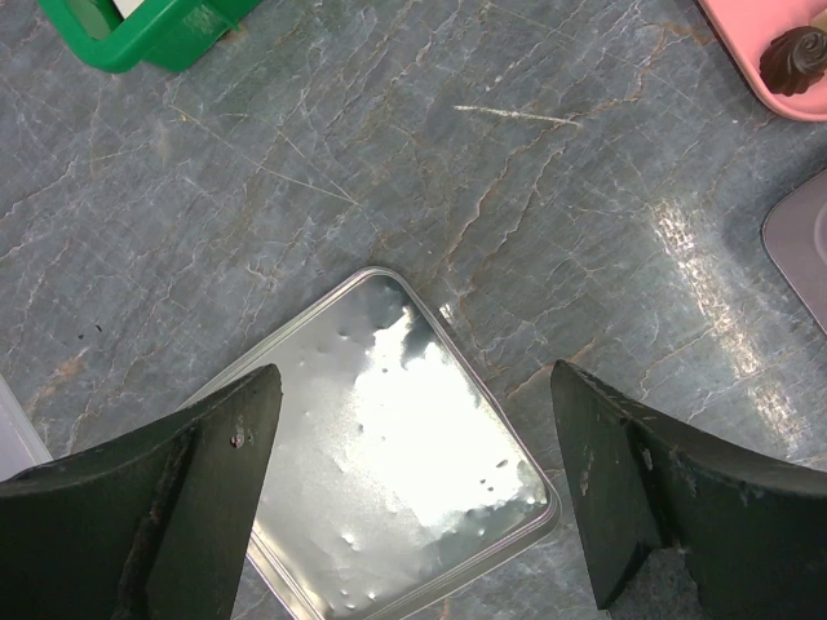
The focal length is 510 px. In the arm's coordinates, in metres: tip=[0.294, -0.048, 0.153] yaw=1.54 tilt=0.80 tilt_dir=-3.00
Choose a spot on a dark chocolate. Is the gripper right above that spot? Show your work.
Dark chocolate: at (794, 61)
Where the gripper would land: (462, 321)
Offset right in the picture ≈ 0.154 m
Offset up in the picture ≈ 0.125 m
Picture right, in the arm's axes = (cos(yaw), sin(yaw)) = (cos(1.54), sin(1.54)) = (0.031, 1.000)
Picture up, in the arm's axes = (-sin(yaw), cos(yaw)) = (-1.000, 0.031)
Move = offset right * picture right + offset up * picture up = 0.154 * (0.031, 1.000) + 0.125 * (-1.000, 0.031) = (-0.120, 0.158) m
Target = tip + move = (0.294, -0.048) + (-0.120, 0.158) = (0.174, 0.110) m
Length of the move = sqrt((-0.120)^2 + 0.158^2) = 0.198 m
Lined up (within 0.02 m)? 0.198 >= 0.02, so no
